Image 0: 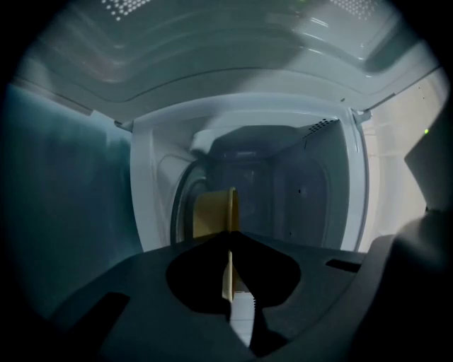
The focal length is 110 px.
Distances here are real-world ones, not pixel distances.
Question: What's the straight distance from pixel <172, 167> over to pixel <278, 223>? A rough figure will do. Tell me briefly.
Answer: It's about 288 millimetres.

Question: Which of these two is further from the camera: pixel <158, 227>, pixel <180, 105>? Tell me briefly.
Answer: That's pixel <158, 227>.

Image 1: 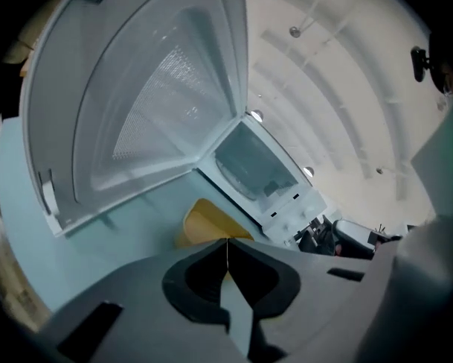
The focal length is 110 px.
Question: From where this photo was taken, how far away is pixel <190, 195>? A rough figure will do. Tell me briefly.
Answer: It's roughly 266 millimetres from the lens.

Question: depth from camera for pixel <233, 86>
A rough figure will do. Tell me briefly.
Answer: The depth is 138 millimetres.

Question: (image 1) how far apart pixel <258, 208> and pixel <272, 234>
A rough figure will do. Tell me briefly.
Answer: Approximately 111 millimetres.

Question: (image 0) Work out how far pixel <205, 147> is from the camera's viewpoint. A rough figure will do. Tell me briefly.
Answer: Roughly 192 millimetres from the viewpoint.

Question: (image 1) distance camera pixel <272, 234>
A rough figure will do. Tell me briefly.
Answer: It's roughly 374 millimetres from the lens.

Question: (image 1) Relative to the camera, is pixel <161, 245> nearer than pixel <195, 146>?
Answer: Yes

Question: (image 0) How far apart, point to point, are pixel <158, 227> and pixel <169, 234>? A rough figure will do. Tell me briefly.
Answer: Approximately 19 millimetres.

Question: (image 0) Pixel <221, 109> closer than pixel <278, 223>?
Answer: Yes

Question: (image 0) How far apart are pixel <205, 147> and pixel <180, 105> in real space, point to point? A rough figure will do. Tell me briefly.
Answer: Estimated: 126 millimetres.

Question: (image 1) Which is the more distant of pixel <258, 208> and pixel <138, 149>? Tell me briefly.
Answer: Pixel <258, 208>, it's more distant.

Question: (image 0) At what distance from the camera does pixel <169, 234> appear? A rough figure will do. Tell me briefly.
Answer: 101 millimetres from the camera.

